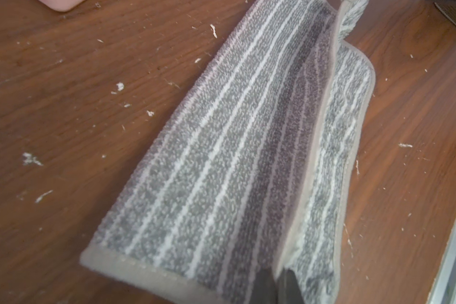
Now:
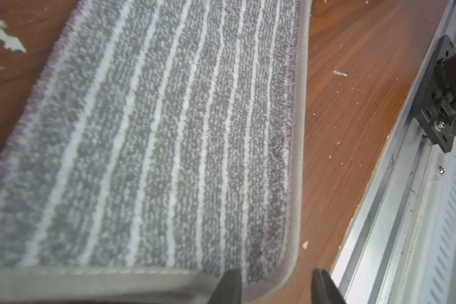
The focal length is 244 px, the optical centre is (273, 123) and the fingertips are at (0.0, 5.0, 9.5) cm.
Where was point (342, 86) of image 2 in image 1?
[408, 158]
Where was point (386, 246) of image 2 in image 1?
out of view
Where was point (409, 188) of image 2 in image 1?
out of view
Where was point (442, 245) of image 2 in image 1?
out of view
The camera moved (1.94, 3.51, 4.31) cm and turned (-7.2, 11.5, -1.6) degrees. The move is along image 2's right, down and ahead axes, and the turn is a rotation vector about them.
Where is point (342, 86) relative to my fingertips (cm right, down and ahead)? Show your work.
Match in image 1: (408, 158)
Lens distortion: small, but non-square pixels can throw off triangulation
Depth ≈ 23.1 cm
Right of the camera ≈ 6.5 cm
Down from the camera ≈ -3.3 cm
From the fingertips = (right, down, depth) - fingertips = (6.5, -3.3, 23.1) - (0.0, 5.0, 9.5) = (6.5, -8.3, 13.6) cm
Would closing now pinch that exact spot? no
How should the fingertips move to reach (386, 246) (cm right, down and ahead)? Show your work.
Match in image 1: out of view, so can't triangulate
Depth ≈ 20.9 cm
Right of the camera ≈ 9.7 cm
Down from the camera ≈ 9.8 cm
From the fingertips = (right, down, depth) - fingertips = (9.7, 9.8, 20.9) - (0.0, 5.0, 9.5) = (9.7, 4.8, 11.4) cm
Would closing now pinch that exact spot? no
